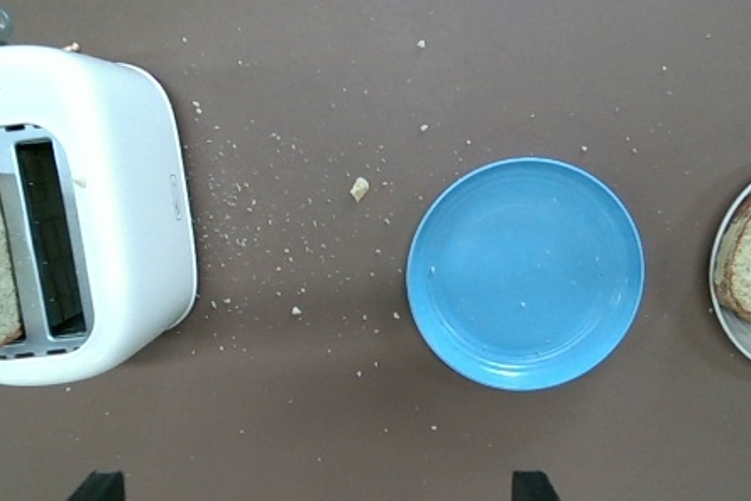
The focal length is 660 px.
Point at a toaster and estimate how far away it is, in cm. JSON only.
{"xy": [73, 129], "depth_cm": 40.6}
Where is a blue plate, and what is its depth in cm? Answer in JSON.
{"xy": [523, 271], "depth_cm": 56.3}
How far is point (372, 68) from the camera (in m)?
0.552
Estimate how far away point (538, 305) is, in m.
0.567
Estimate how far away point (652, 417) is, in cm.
58.3
